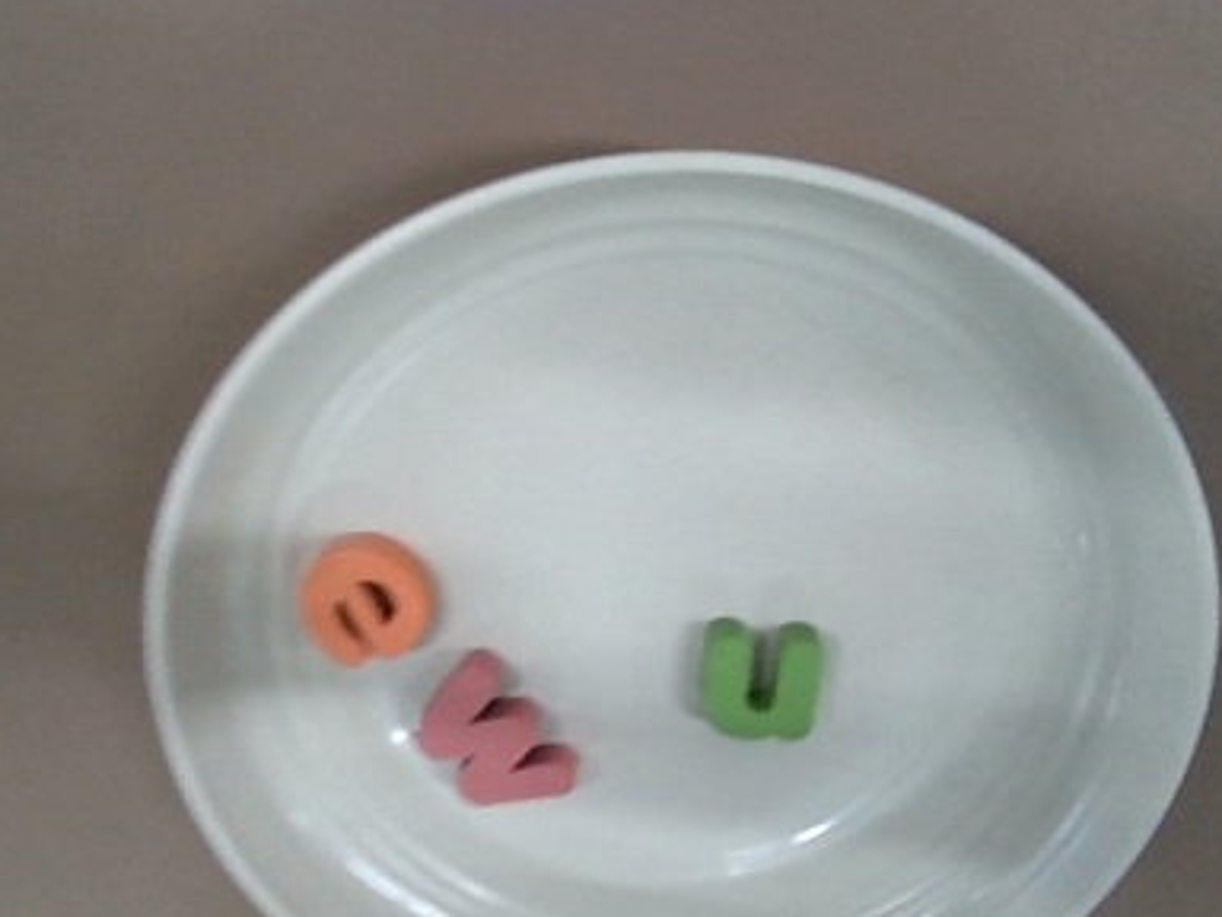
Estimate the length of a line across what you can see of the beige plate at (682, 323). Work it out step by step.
Actual span ~ 19.5 cm
Edge pixels: (144, 617), (1220, 617)
Span in the image = 1220 - 144 = 1076 px
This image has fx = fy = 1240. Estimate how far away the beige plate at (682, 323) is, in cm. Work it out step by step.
Depth = focal length * actual span / span in the image = 1240 * 19.5 / 1076 = 22.5 cm
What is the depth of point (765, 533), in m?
0.240
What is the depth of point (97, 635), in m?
0.259
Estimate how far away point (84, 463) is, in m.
0.242
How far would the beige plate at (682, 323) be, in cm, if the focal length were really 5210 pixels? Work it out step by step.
Depth = focal length * actual span / span in the image = 5210 * 19.5 / 1076 = 94.4 cm
